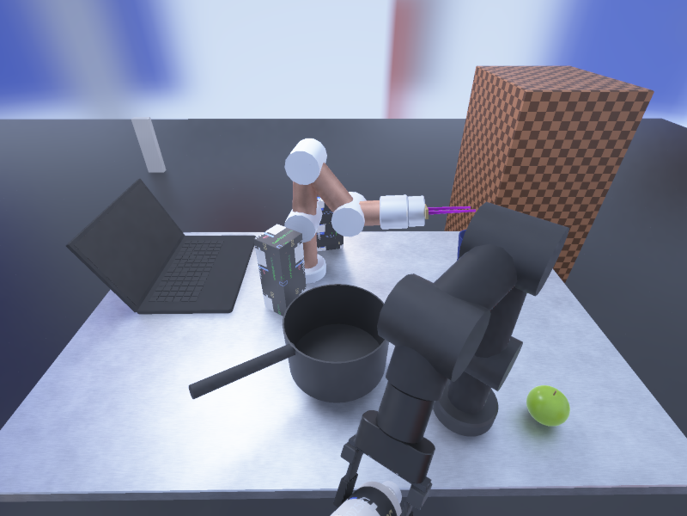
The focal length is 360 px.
Query: Measure the straight-line distance from the laptop at (161, 258) to the pot at (325, 336). In mm, please.
Result: 508mm
Query: How much distance separates the camera from the pot at (325, 336)? In mm, please.
Result: 775mm
Query: Figure out whether the laptop at (161, 258) or the box at (281, 267) is nearer the camera.
Result: the box
Query: how far apart the box at (281, 267) and pixel (301, 364)
In mm, please.
Result: 210mm
Query: How far from the camera would you say pixel (46, 347) is? In mm, please.
Result: 1684mm
Query: how far pixel (257, 444) from pixel (267, 512)
In mm, please.
Result: 755mm
Query: How far does pixel (348, 344) lie from the point of view of this shot? In mm, please.
Result: 757mm
